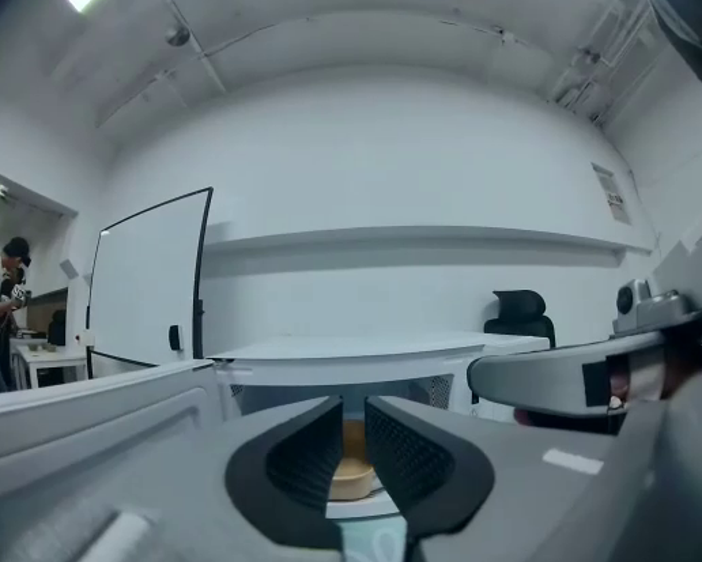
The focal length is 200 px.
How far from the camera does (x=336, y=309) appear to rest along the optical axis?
41.68 inches

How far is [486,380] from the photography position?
0.106 meters

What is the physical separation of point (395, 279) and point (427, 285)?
177mm

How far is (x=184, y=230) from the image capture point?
2.847 feet

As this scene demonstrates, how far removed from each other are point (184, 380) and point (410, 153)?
134.1cm

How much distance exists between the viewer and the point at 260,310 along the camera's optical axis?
1086 millimetres

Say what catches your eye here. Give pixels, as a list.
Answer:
- container (355, 472)

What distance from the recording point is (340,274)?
1.093m

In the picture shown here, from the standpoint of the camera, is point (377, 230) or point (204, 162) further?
point (204, 162)

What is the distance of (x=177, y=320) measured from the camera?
2.545 feet

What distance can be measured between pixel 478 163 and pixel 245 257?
149.9 cm

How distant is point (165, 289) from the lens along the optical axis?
0.813m

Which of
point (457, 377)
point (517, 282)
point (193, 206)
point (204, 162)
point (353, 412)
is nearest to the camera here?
point (457, 377)

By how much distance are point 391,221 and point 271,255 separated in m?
0.686

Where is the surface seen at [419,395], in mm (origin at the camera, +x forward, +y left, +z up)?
(350, -133, -220)

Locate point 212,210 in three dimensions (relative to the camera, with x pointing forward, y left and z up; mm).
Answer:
(1087, 828, 439)

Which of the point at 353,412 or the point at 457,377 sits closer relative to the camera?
the point at 457,377

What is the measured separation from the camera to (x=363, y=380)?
0.727 feet
